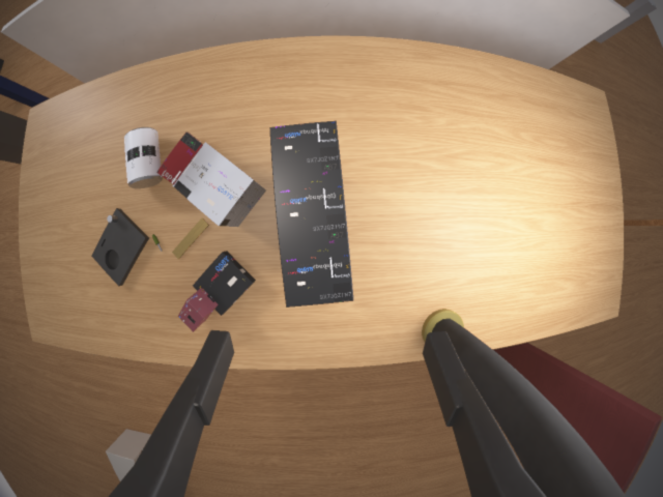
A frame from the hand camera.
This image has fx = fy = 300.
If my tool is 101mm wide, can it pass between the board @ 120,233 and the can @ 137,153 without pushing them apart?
no
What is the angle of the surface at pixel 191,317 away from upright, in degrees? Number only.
56
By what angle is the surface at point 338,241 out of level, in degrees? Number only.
0
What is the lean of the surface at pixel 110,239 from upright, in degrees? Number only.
89
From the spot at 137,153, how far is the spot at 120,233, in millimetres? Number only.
178
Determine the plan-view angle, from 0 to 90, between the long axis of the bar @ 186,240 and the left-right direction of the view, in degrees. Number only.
44
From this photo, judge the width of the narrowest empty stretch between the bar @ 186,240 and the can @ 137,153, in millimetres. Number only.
117
